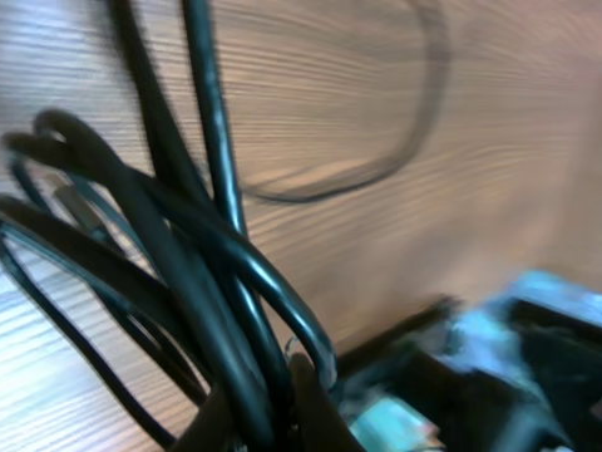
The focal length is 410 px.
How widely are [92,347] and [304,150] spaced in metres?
0.175

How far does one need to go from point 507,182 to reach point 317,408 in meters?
0.565

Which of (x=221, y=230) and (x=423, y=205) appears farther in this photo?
(x=423, y=205)

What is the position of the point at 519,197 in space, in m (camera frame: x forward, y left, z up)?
(0.605, -0.316, 0.041)

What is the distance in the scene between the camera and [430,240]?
18.02 inches

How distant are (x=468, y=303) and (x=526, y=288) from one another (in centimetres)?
34.0

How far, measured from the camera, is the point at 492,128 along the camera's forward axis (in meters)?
0.464

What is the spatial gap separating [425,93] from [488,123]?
0.465 feet

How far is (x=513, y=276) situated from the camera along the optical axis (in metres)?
0.733

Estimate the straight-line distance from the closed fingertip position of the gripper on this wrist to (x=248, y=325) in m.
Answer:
0.028

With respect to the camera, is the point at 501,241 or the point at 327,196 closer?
the point at 327,196

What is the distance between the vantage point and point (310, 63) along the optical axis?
0.253 metres

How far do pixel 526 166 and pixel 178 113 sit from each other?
0.530 metres

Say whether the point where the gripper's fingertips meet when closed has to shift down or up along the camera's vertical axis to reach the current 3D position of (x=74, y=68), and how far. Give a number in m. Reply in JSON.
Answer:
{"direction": "up", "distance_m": 0.101}

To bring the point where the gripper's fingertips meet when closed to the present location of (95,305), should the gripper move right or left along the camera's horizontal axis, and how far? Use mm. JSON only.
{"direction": "left", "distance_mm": 103}

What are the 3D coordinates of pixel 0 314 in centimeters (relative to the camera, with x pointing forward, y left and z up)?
(17.9, 13.9, -4.1)

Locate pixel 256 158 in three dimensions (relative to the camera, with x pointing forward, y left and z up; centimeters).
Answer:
(25.1, 2.8, 4.1)

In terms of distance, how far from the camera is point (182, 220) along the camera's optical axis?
0.070 metres

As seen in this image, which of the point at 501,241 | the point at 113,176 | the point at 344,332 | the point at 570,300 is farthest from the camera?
the point at 570,300

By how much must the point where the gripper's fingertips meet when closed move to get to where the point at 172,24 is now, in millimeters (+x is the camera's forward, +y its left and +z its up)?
(93, 54, 129)

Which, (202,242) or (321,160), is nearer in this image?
(202,242)

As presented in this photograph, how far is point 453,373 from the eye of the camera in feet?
1.302

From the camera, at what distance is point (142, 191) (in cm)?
6.9

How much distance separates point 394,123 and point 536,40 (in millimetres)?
252

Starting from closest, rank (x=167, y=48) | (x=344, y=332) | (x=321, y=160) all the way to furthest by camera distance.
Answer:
1. (x=167, y=48)
2. (x=321, y=160)
3. (x=344, y=332)

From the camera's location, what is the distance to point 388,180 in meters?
0.359

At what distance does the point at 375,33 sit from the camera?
0.284 metres
